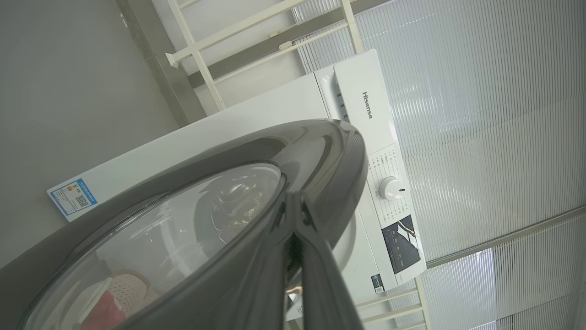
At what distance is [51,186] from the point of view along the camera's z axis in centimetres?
51.0

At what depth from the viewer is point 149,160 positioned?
0.471 meters

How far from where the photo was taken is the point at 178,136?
45.2 centimetres

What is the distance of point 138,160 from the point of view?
47.6cm

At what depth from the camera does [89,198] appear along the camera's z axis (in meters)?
0.508

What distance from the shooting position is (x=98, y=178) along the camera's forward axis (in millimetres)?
493

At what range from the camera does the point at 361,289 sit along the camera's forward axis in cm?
55.3

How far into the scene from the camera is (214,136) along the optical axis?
0.445 metres
